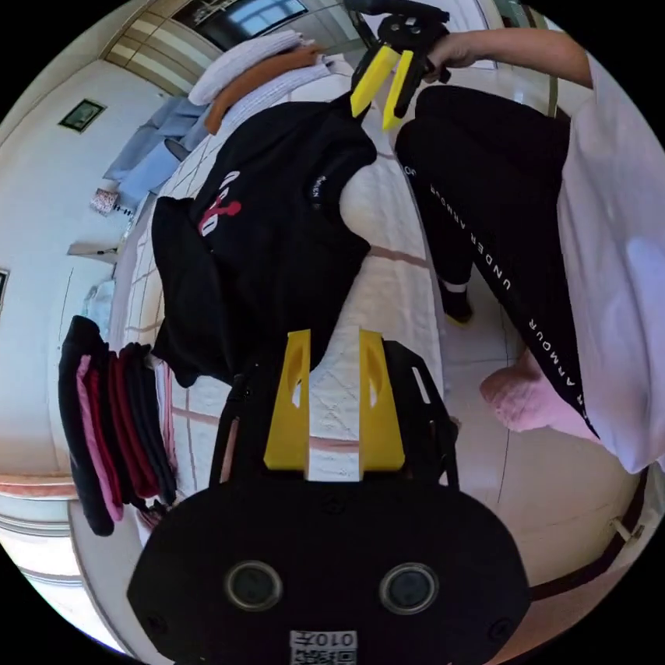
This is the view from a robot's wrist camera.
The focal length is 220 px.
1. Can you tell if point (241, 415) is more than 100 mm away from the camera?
no
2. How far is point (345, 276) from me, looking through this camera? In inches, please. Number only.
7.5
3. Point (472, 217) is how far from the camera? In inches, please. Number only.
8.4
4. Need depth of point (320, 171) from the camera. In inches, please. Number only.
8.4
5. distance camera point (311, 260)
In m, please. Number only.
0.199
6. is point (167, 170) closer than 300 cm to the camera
yes
